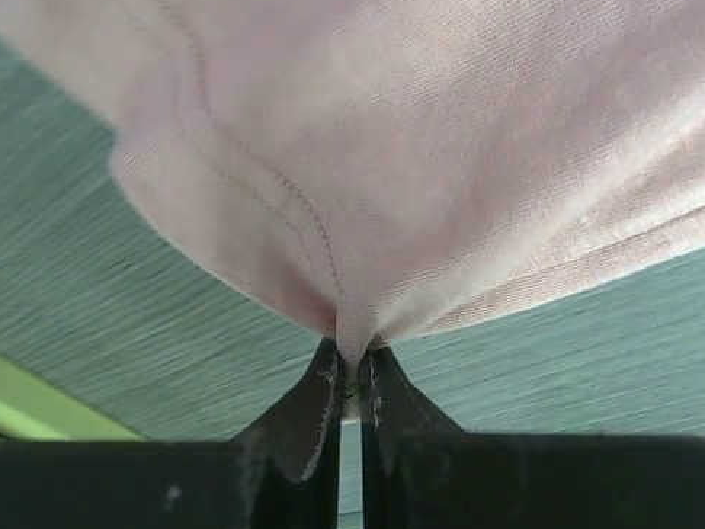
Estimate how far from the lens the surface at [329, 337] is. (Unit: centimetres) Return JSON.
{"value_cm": 14.9}
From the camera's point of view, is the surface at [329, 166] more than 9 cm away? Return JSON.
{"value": true}
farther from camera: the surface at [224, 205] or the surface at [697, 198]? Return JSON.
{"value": "surface at [224, 205]"}
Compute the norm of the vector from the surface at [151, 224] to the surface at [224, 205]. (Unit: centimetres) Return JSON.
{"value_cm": 2.0}
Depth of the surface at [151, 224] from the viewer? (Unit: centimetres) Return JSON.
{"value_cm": 15.0}
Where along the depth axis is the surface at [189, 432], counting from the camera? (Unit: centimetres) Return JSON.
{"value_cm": 23.8}
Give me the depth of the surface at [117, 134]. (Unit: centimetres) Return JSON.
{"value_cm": 13.1}
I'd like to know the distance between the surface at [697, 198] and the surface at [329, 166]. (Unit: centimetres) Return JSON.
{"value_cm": 8.4}
